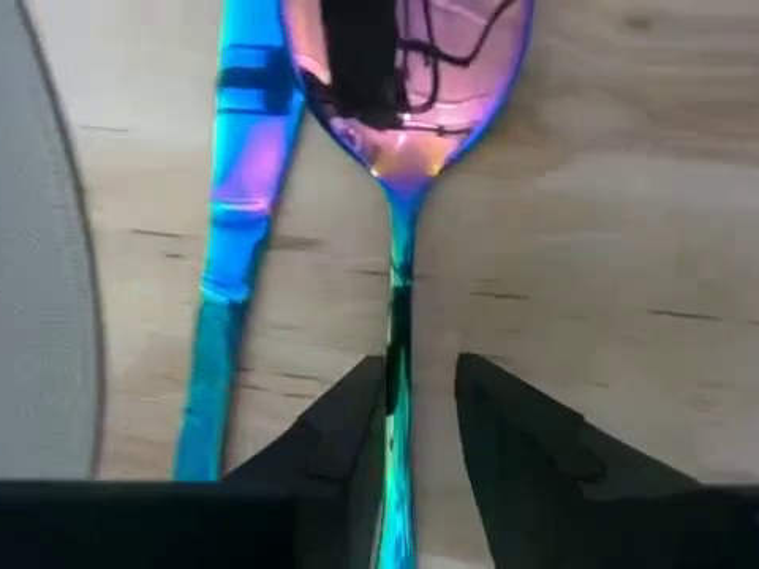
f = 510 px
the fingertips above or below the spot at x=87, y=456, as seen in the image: Above.
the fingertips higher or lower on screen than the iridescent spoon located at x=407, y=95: Lower.
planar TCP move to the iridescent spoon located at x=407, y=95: Left by 0.2 inches and up by 2.2 inches.
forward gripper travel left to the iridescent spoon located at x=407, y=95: 0.2 inches.
